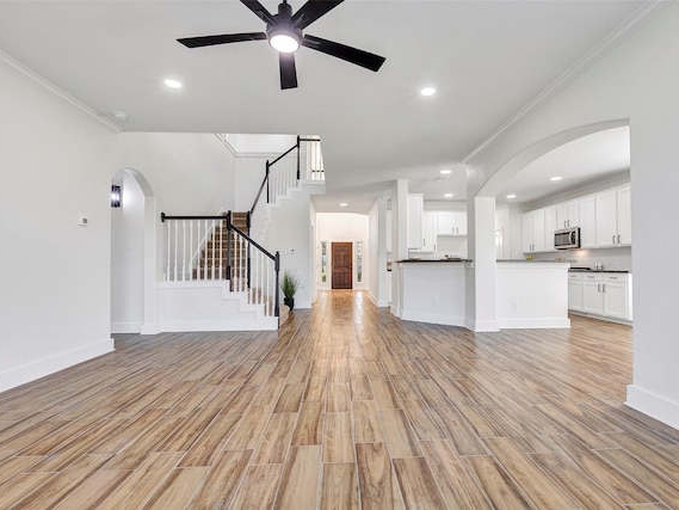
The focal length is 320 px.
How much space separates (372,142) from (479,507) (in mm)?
3888

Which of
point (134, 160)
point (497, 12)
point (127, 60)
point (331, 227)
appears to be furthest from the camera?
point (331, 227)

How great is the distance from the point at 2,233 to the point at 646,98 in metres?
4.76

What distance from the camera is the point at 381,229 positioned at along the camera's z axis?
7.92 m

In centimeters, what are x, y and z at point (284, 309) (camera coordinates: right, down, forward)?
(-116, 119, 698)

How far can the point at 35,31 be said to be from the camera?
235cm

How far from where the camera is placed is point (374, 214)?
8.79 meters

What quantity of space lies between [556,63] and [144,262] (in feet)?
17.1

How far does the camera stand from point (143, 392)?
256cm

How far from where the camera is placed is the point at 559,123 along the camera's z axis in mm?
2789

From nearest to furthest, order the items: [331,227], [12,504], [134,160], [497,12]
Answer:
[12,504] → [497,12] → [134,160] → [331,227]

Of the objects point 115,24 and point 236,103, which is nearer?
point 115,24

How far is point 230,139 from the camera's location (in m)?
8.17

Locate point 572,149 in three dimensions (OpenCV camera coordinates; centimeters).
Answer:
(337, -152, 447)

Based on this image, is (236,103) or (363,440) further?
(236,103)

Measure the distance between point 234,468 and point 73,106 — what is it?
12.1 ft

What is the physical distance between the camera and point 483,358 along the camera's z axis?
10.7 feet

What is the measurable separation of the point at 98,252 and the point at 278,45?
3.13m

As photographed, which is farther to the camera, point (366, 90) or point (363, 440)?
point (366, 90)

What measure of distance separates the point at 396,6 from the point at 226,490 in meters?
2.76

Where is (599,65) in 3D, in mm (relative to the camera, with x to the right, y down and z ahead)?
(1970, -1431, 2327)

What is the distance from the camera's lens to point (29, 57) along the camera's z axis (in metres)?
2.64

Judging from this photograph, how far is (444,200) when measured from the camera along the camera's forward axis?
26.9 ft
